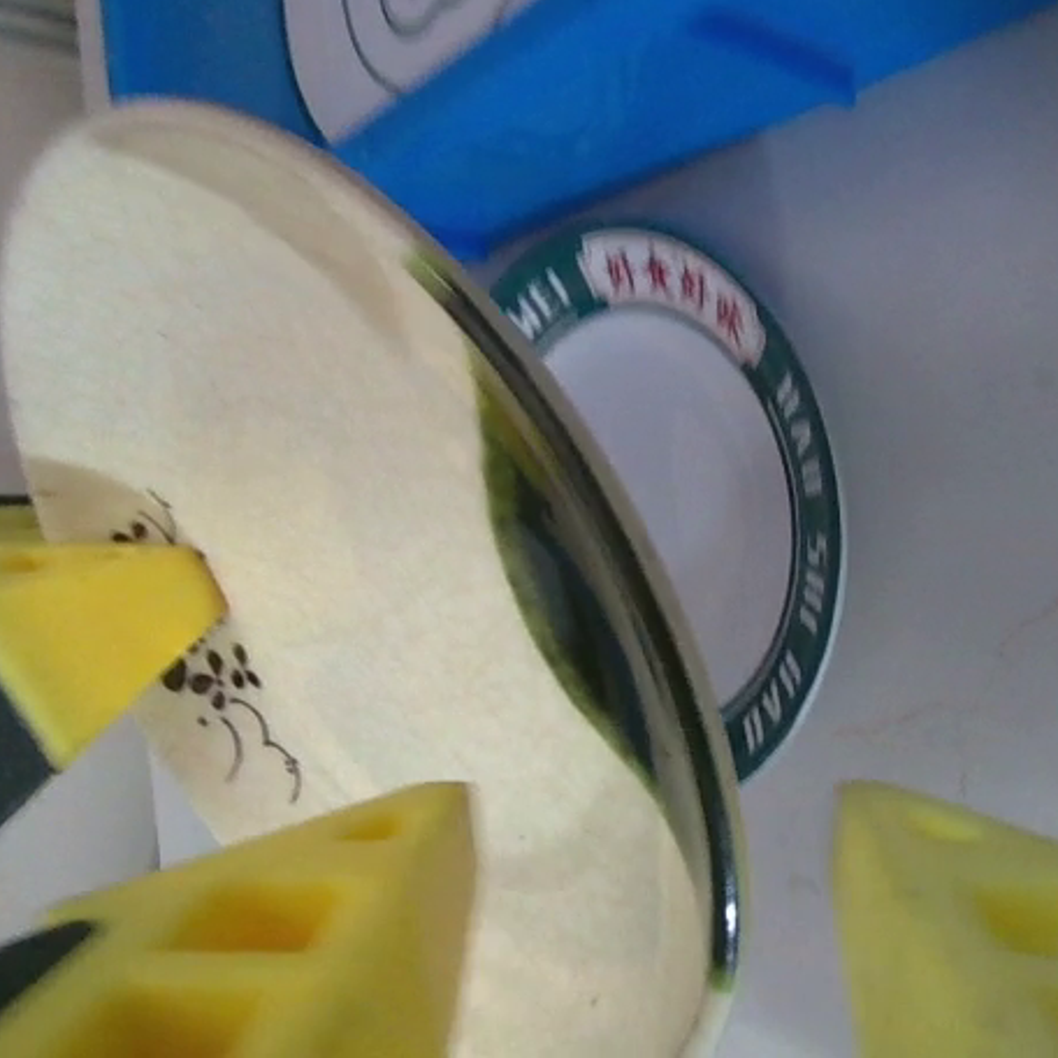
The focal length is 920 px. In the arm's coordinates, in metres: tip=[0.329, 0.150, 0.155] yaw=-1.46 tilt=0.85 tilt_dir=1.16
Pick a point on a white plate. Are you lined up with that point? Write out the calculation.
White plate: at (680, 374)
Going straight down, the gripper lands at: (676, 817)
Offset right in the picture ≈ -0.121 m
Offset up in the picture ≈ 0.056 m
Picture right, in the arm's axes = (cos(yaw), sin(yaw)) = (cos(-1.46), sin(-1.46)) = (0.111, -0.994)
Picture up, in the arm's axes = (-sin(yaw), cos(yaw)) = (0.994, 0.111)
Move = offset right × picture right + offset up × picture up = -0.121 × (0.111, -0.994) + 0.056 × (0.994, 0.111) = (0.042, 0.126) m
New position = tip + move = (0.329, 0.150) + (0.042, 0.126) = (0.371, 0.276) m
Distance to move = √(0.042² + 0.126²) = 0.133 m
Lined up (within 0.02 m)? 0.133 ≥ 0.02, so no
